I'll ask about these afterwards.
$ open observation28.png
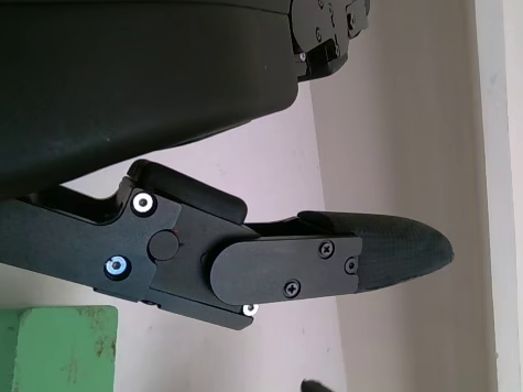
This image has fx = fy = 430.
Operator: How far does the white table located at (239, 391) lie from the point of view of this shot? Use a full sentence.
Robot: The distance between the lens and the white table located at (239, 391) is 33.8 centimetres.
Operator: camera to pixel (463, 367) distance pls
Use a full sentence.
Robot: The camera sees pixel (463, 367) at a depth of 54.7 centimetres.
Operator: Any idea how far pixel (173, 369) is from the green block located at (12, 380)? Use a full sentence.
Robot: In the real scene, pixel (173, 369) and the green block located at (12, 380) are separated by 15.1 centimetres, point to point.
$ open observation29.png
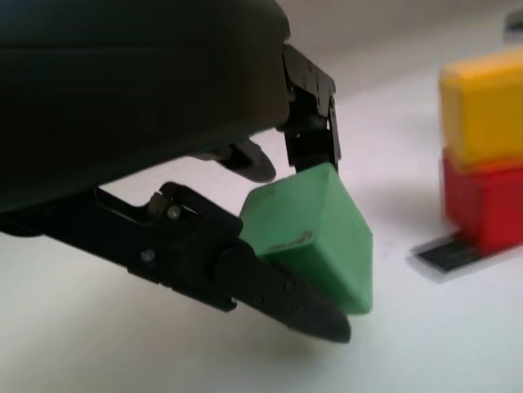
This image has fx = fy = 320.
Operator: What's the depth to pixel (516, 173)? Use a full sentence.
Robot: The distance from the camera to pixel (516, 173) is 15.8 centimetres.
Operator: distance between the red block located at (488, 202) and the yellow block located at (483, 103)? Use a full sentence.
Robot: The distance from the red block located at (488, 202) to the yellow block located at (483, 103) is 5.0 centimetres.
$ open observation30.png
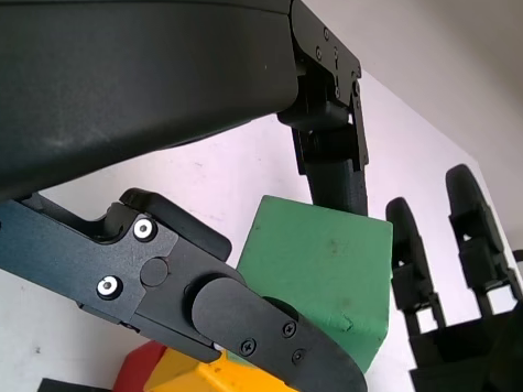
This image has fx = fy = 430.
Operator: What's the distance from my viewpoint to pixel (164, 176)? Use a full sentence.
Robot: From the viewpoint of this photo, pixel (164, 176) is 27.7 centimetres away.
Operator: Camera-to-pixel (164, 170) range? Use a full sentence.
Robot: From the lens, pixel (164, 170) is about 27.9 centimetres away.
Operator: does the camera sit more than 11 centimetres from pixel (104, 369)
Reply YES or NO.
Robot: YES.
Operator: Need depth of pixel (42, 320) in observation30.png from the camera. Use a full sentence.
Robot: The image puts pixel (42, 320) in observation30.png at a depth of 20.2 centimetres.
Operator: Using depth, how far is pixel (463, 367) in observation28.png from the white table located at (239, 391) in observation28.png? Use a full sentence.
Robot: distance from pixel (463, 367) in observation28.png to the white table located at (239, 391) in observation28.png is roughly 35.2 centimetres
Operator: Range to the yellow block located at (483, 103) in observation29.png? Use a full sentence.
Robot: The yellow block located at (483, 103) in observation29.png sits 15.0 centimetres from the camera.
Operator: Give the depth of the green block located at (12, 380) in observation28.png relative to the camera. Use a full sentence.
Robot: Looking through the camera, the green block located at (12, 380) in observation28.png is about 12.7 centimetres away.
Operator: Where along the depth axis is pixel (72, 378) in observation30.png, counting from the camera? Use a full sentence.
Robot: The image puts pixel (72, 378) in observation30.png at a depth of 20.2 centimetres.
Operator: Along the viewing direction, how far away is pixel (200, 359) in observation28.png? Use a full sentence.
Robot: The distance between the lens and pixel (200, 359) in observation28.png is 29.4 centimetres.
